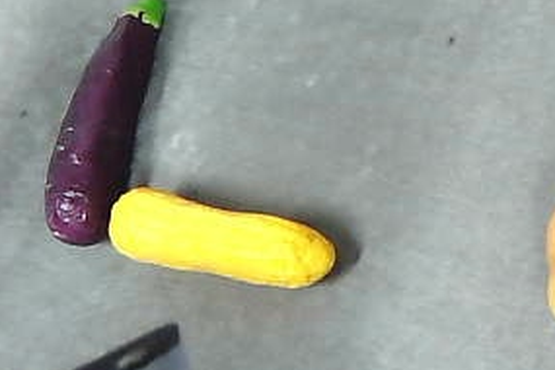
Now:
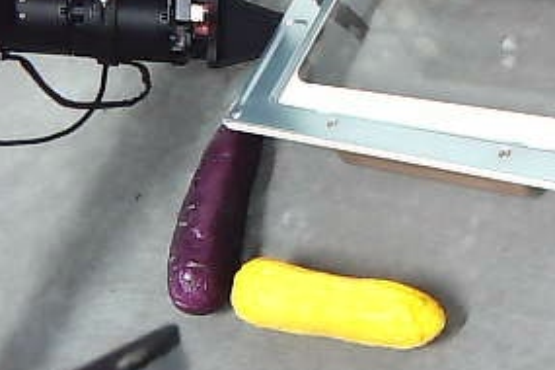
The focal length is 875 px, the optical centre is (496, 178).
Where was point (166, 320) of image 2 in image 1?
[51, 250]
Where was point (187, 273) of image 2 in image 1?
[64, 202]
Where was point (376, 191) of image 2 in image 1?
[271, 114]
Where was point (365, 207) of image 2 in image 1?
[259, 131]
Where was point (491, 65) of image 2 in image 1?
out of view
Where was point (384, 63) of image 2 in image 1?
out of view
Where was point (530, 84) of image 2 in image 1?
out of view
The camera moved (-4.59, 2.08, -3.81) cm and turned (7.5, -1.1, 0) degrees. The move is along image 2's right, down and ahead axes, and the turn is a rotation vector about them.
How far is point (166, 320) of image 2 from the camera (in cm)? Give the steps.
In image 1: (51, 250)
Lens distortion: small
Corrected for the turn = (51, 250) rotated by (-7.5, 1.1, 0) degrees = (64, 366)
Parallax in x = 64 − 166 = -102 px
Pixels from centre = 64 − 496 = -432 px
Depth = (focal length × move right − pixels from centre × move ahead) ÷ parallax = (875 × (-4.59) − (-432) × (-3.81)) ÷ (-102) = (-4016.25 − 1645.92) ÷ (-102) = -5662.17 ÷ (-102) = 55.5 cm
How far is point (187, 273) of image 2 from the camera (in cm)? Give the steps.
In image 1: (64, 202)
Lens distortion: small
Corrected for the turn = (64, 202) rotated by (-7.5, 1.1, 0) degrees = (80, 317)
Parallax in x = 80 − 187 = -107 px
Pixels from centre = 80 − 496 = -416 px
Depth = (focal length × move right − pixels from centre × move ahead) ÷ parallax = (875 × (-4.59) − (-416) × (-3.81)) ÷ (-107) = (-4016.25 − 1584.96) ÷ (-107) = -5601.21 ÷ (-107) = 52.3 cm
